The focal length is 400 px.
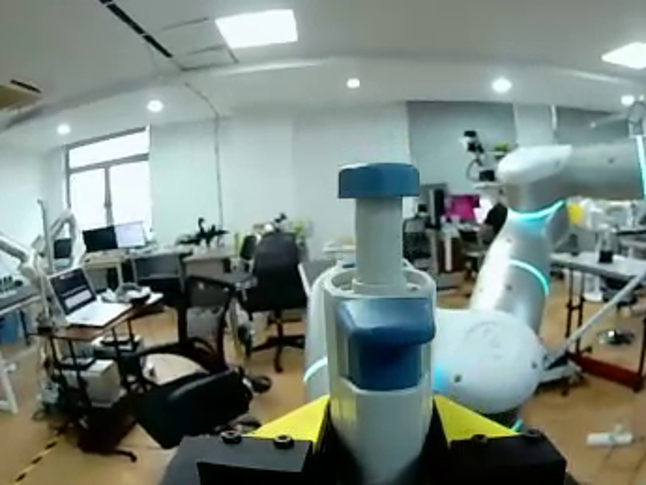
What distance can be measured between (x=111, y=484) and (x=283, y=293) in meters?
1.890

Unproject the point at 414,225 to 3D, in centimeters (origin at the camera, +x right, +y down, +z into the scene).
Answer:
(115.3, -21.4, 492.4)

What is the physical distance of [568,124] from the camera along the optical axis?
5.242 m

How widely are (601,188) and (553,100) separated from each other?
572.0 centimetres

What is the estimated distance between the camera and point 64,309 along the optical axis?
1.707 meters

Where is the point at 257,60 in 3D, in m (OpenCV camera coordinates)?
(-0.683, -1.764, 3.575)

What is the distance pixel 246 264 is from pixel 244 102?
2.839 metres

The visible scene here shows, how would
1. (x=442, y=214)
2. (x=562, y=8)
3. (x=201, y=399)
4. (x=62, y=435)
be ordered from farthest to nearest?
(x=442, y=214)
(x=562, y=8)
(x=62, y=435)
(x=201, y=399)

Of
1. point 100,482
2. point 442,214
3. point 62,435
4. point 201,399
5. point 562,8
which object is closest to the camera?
point 201,399

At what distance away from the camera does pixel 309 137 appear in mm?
5245

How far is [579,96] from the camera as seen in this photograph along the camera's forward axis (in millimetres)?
4545

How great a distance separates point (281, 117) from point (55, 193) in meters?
3.858

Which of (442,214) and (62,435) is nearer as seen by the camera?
(62,435)

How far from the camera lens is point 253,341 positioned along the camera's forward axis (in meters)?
3.364

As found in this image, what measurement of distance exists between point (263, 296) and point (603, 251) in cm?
244.1

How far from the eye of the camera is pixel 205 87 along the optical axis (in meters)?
3.923

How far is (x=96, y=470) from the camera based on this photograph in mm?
1581

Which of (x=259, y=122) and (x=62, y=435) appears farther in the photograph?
(x=259, y=122)

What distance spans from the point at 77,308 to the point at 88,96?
2.835 metres

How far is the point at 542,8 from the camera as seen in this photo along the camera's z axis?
7.722 feet

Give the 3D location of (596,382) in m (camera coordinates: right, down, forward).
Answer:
(1.676, 0.886, 1.938)

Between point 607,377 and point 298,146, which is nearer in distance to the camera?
point 607,377

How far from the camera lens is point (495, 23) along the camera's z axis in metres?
2.755
